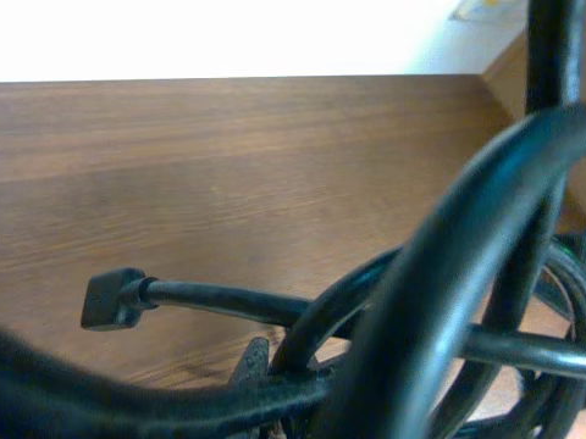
farther target (the surface at (264, 98), the surface at (90, 353)) ... The surface at (264, 98).
the surface at (238, 101)–the surface at (264, 98) distance ... 5 centimeters.
depth to the surface at (238, 101) ... 60 centimeters.
3D dist the surface at (158, 311) to the surface at (263, 205) ... 19 centimeters.
